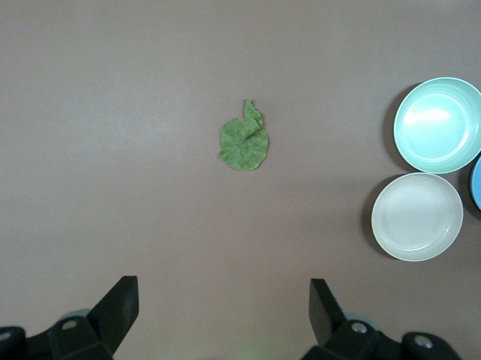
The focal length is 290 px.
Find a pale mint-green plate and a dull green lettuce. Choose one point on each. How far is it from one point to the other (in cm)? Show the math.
Pale mint-green plate: pixel (438, 116), depth ≈ 61.1 cm
Dull green lettuce: pixel (244, 140), depth ≈ 62.4 cm
Gap in the image plane ≈ 41.3 cm
Depth gap = 62.4 - 61.1 = 1.3 cm
Distance = sqrt(gap in the image plane^2 + depth gap^2) = sqrt(41.3^2 + 1.3^2) = 41.3 cm
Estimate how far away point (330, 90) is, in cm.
61.5
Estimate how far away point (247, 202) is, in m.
0.648
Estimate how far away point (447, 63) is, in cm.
60.6
